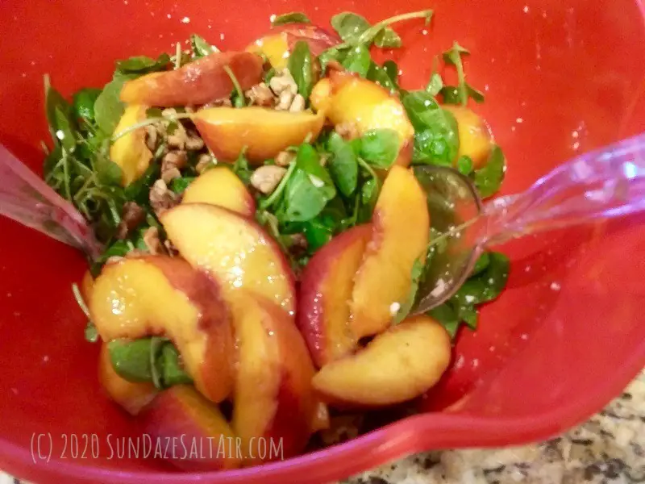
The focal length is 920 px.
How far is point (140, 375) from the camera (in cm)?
33.9
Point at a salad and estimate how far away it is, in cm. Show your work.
Pixel: (270, 230)
Edges: (173, 462), (370, 23)
Apparent span = √((370 − 173)² + (462 − 23)²) = 481 px
True span ≈ 19.3 cm
Depth = focal length × true span / apparent span = 920 × 19.3 / 481 = 36.9 cm
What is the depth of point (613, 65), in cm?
33.8
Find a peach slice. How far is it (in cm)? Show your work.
Pixel: (390, 252)
Edges: (368, 335), (411, 172)
Apparent span = √((411 − 368)² + (335 − 172)²) = 169 px
True span ≈ 6.4 cm
Depth = focal length × true span / apparent span = 920 × 6.4 / 169 = 34.8 cm
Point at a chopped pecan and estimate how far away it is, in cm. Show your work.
Pixel: (130, 219)
Edges: (119, 239), (137, 205)
Apparent span = √((137 − 119)² + (239 − 205)²) = 38 px
True span ≈ 1.6 cm
Depth = focal length × true span / apparent span = 920 × 1.6 / 38 = 38.7 cm
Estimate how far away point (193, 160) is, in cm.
40.7
